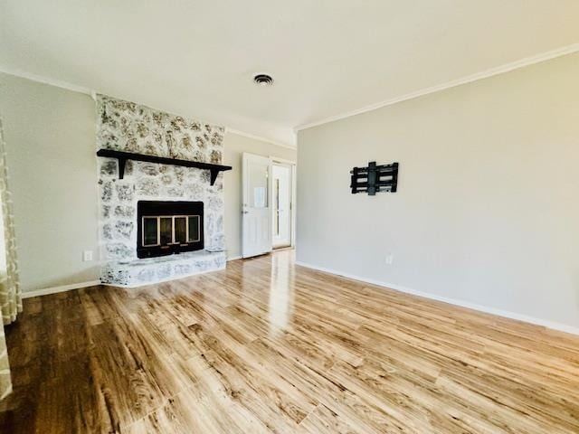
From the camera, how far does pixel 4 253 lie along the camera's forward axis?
1.96m

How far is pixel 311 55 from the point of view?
2209 mm

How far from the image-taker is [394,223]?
10.3 feet

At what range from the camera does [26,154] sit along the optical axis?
264 cm

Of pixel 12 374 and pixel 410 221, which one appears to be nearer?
pixel 12 374

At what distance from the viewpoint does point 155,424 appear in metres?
1.18

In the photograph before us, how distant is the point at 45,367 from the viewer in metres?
1.56

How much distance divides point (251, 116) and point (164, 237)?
2317mm

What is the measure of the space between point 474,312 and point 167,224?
4.10 metres

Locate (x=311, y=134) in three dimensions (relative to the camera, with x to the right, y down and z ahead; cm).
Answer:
(38, -141, 410)

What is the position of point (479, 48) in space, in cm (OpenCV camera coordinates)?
(164, -146, 208)

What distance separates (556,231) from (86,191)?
5.06m

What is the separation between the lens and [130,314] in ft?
7.64

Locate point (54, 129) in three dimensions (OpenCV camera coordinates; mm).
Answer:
(-2731, -1016, 2801)

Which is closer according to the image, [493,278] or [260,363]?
[260,363]

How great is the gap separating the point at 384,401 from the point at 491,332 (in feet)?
4.80

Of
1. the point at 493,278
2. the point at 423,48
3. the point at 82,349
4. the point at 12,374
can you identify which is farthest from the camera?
the point at 493,278

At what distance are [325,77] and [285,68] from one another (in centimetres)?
46

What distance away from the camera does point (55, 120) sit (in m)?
2.80

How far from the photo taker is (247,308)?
8.14ft

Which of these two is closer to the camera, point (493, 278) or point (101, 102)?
point (493, 278)

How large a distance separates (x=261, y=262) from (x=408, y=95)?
11.1 feet

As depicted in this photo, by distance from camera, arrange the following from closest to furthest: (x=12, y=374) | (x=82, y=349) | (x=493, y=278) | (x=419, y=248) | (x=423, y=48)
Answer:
(x=12, y=374), (x=82, y=349), (x=423, y=48), (x=493, y=278), (x=419, y=248)
